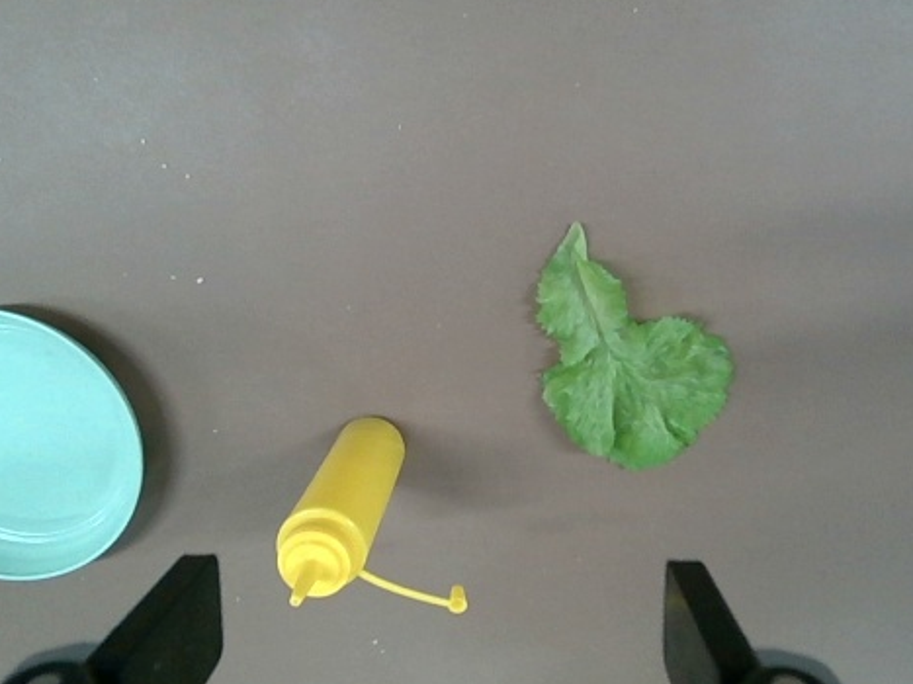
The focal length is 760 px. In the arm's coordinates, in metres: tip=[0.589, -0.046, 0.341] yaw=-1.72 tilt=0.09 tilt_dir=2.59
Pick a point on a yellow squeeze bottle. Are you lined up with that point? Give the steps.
Yellow squeeze bottle: pixel (345, 505)
Going straight down, the gripper lands at: (496, 288)
Error right in the picture ≈ -0.079 m
Error up in the picture ≈ -0.095 m
Picture right, in the arm's axes = (cos(yaw), sin(yaw)) = (cos(-1.72), sin(-1.72)) = (-0.149, -0.989)
Picture up, in the arm's axes = (-sin(yaw), cos(yaw)) = (0.989, -0.149)
Move = error right * picture right + error up * picture up = -0.079 * (-0.149, -0.989) + (-0.095) * (0.989, -0.149) = (-0.082, 0.092) m
New position = tip + move = (0.589, -0.046) + (-0.082, 0.092) = (0.507, 0.046) m
Distance to move = sqrt((-0.082)^2 + 0.092^2) = 0.123 m
Lined up (within 0.02 m)? 0.123 >= 0.02, so no
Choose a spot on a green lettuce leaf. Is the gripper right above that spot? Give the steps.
Green lettuce leaf: pixel (632, 380)
Going straight down, the gripper lands at: (496, 288)
Error right in the picture ≈ 0.089 m
Error up in the picture ≈ -0.060 m
Picture right, in the arm's axes = (cos(yaw), sin(yaw)) = (cos(-1.72), sin(-1.72)) = (-0.149, -0.989)
Picture up, in the arm's axes = (-sin(yaw), cos(yaw)) = (0.989, -0.149)
Move = error right * picture right + error up * picture up = 0.089 * (-0.149, -0.989) + (-0.060) * (0.989, -0.149) = (-0.073, -0.079) m
New position = tip + move = (0.589, -0.046) + (-0.073, -0.079) = (0.516, -0.125) m
Distance to move = sqrt((-0.073)^2 + (-0.079)^2) = 0.108 m
Lined up (within 0.02 m)? 0.108 >= 0.02, so no
